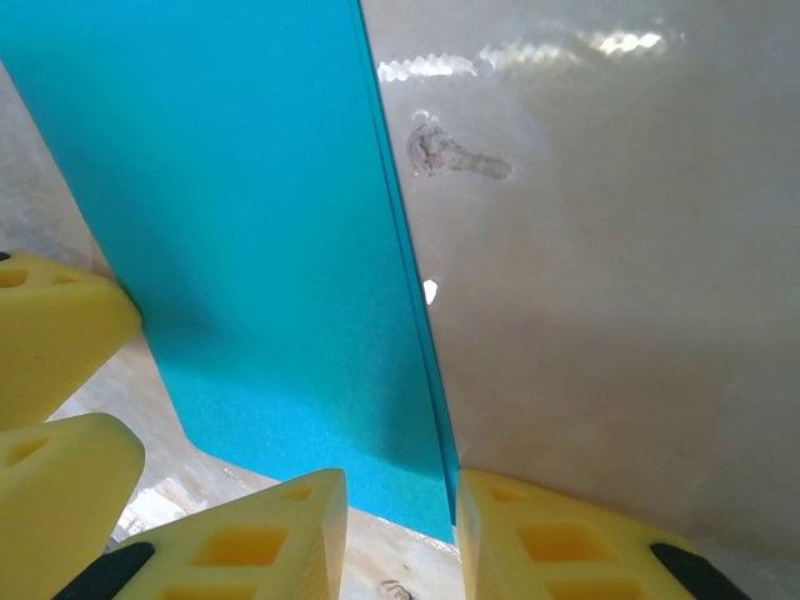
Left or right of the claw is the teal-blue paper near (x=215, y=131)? Going by the photo, left.
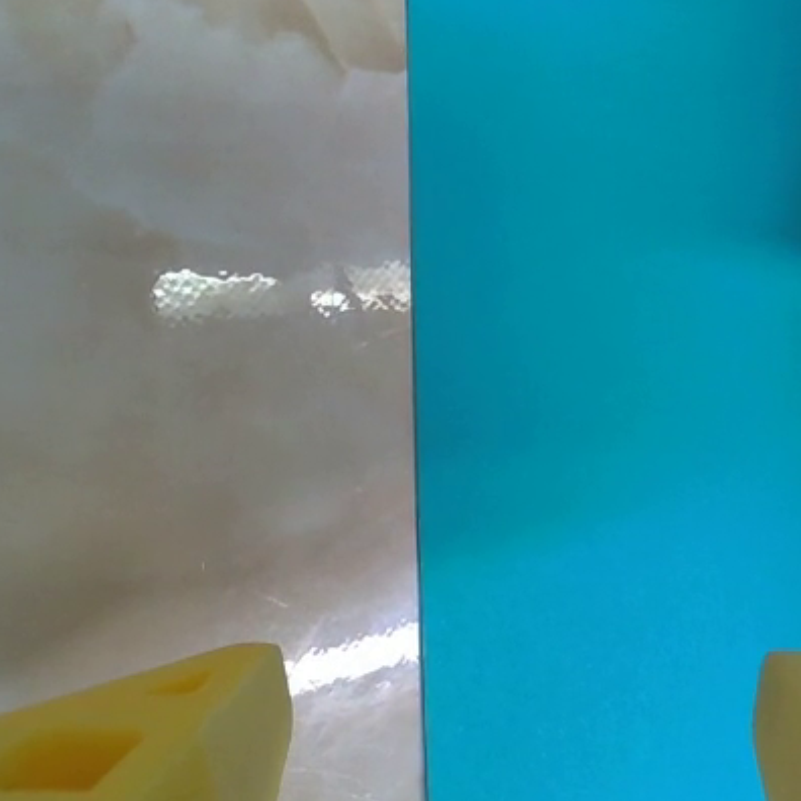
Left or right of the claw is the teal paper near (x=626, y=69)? Going by the photo, right.
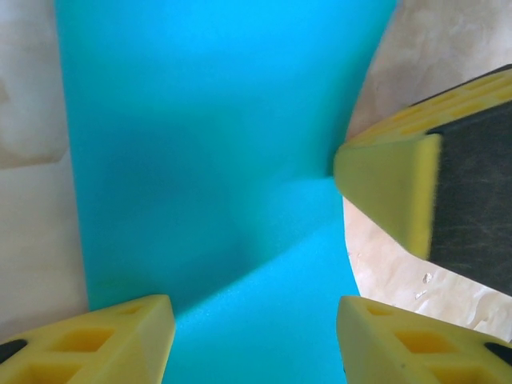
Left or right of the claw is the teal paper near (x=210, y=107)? Going by the photo, left.
